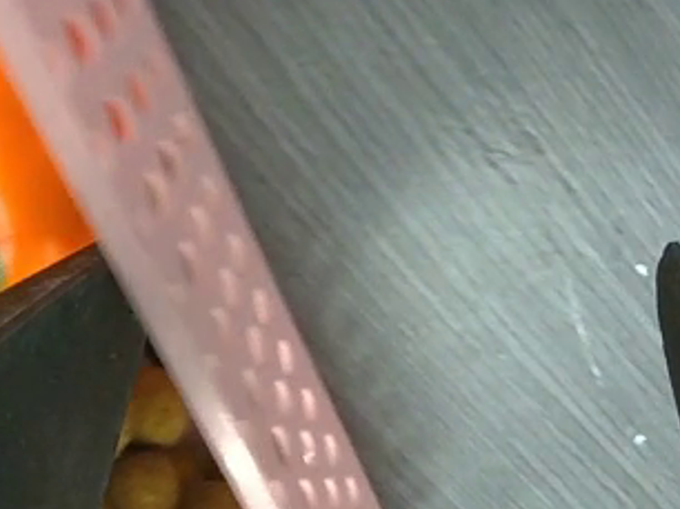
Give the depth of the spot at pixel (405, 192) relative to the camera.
0.214 m
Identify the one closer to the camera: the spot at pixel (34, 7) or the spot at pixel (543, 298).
the spot at pixel (34, 7)
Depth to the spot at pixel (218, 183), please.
0.202 m
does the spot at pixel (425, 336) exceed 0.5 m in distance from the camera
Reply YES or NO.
NO
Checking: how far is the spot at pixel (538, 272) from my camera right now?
0.223 m
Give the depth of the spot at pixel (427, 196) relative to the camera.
0.214 m
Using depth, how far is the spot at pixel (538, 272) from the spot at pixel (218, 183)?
0.084 m
